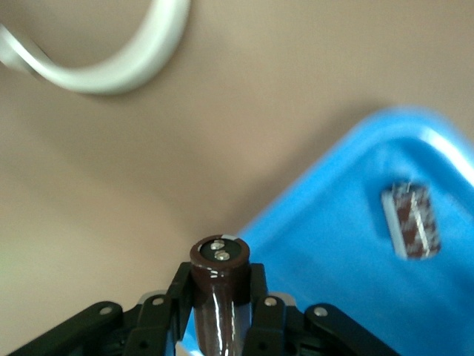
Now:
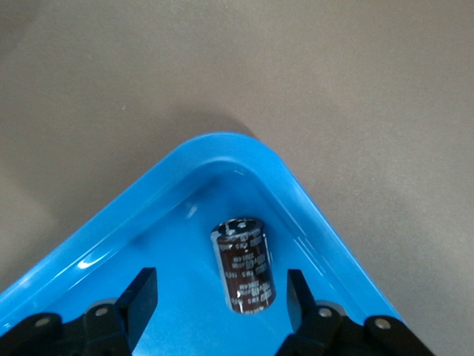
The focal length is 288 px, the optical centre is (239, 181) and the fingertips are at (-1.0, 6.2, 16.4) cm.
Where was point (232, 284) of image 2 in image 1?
[408, 236]
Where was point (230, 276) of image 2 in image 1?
[406, 229]
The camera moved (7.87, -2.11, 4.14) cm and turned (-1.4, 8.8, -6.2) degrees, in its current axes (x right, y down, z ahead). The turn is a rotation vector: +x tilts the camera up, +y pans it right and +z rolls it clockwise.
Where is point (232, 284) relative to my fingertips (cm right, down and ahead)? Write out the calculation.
Same point in image 1: (408, 236)
Lens distortion: small
Without the rotation = (408, 236) rotated by (1.4, -8.8, 6.2) degrees = (347, 239)
Parallax in x = 347 - 232 = 115 px
Pixels from centre = 347 - 239 = 108 px
Depth = (focal length × move right - pixels from centre × move ahead) / parallax = (288 × 7.87 - 108 × 4.14) / 115 = (2266.56 - 447.12) / 115 = 1819.44 / 115 = 15.8 cm
Right of the camera = (x - centre x) × depth / focal length = (232 - 239) × 15.8 / 288 = -0.4 cm
Down from the camera = (y - centre y) × depth / focal length = (284 - 181) × 15.8 / 288 = 5.7 cm
Offset = (right, down, depth) - fingertips = (-0.4, 5.7, 15.8) - (-1.0, 6.2, 16.4) = (0.6, -0.5, -0.6) cm
Would the fingertips close on that exact spot? yes
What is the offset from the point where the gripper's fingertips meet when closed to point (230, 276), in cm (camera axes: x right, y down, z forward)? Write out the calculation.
Same point in image 1: (406, 229)
Lens distortion: small
Without the rotation = (406, 229) rotated by (1.4, -8.8, 6.2) degrees = (346, 233)
Parallax in x = 346 - 230 = 116 px
Pixels from centre = 346 - 239 = 107 px
Depth = (focal length × move right - pixels from centre × move ahead) / parallax = (288 × 7.87 - 107 × 4.14) / 116 = (2266.56 - 442.98) / 116 = 1823.58 / 116 = 15.7 cm
Right of the camera = (x - centre x) × depth / focal length = (230 - 239) × 15.7 / 288 = -0.5 cm
Down from the camera = (y - centre y) × depth / focal length = (276 - 181) × 15.7 / 288 = 5.2 cm
Offset = (right, down, depth) - fingertips = (-0.5, 5.2, 15.7) - (-1.0, 6.2, 16.4) = (0.5, -1.0, -0.7) cm
Would the fingertips close on that exact spot? maybe
